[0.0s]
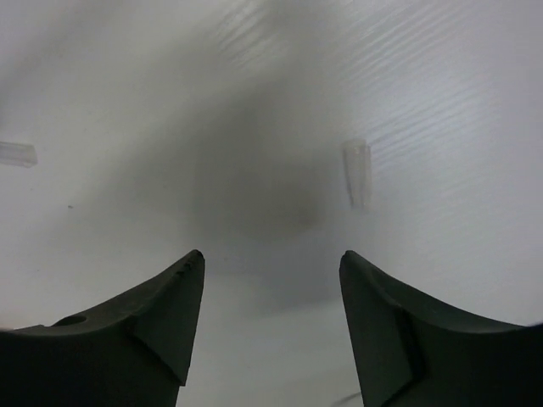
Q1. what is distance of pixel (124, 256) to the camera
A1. 0.185 metres.

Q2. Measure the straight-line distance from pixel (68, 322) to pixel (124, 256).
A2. 0.118 metres.

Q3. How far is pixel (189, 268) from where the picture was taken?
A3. 0.122 metres.

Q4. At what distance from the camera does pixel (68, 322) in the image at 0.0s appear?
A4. 0.073 metres.

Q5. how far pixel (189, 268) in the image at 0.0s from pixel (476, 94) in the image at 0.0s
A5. 0.132 metres.

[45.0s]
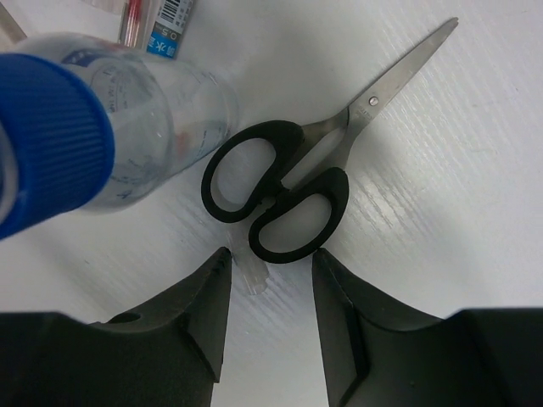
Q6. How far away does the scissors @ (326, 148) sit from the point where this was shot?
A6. 0.133 metres.

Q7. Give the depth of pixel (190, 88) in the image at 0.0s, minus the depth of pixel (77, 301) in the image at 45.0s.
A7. -0.027 metres.

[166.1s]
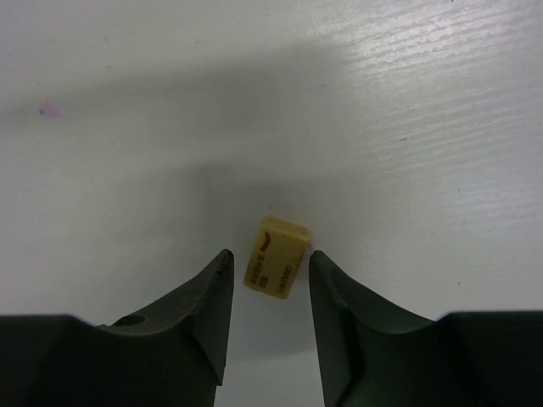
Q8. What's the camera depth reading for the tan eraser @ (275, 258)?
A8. 0.145 metres.

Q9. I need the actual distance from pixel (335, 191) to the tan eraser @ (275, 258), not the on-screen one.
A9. 0.039 metres.

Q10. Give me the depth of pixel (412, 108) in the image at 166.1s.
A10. 0.129 metres.

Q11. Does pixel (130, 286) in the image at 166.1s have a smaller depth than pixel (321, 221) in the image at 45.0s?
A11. No.

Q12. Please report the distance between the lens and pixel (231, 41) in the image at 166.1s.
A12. 0.128 metres.

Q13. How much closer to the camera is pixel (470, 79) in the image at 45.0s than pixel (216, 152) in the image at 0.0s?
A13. 0.029 metres.

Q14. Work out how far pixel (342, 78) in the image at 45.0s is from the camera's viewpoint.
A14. 0.126 metres.

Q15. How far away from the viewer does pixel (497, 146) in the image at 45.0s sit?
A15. 0.130 metres.

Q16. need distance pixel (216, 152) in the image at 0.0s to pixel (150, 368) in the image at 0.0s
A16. 0.094 metres.

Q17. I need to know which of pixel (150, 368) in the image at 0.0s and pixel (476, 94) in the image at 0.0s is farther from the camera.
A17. Pixel (476, 94) in the image at 0.0s.

